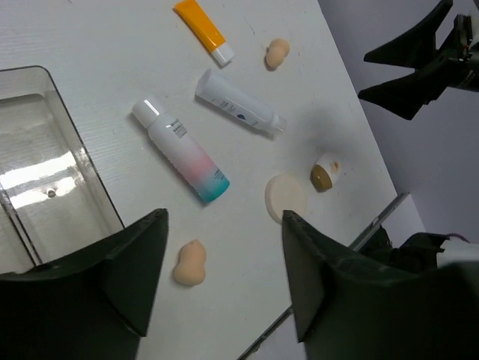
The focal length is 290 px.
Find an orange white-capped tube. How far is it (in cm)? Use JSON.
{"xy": [203, 28], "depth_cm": 46.8}
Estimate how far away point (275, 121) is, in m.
0.494
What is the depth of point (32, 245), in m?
0.300
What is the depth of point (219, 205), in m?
0.441
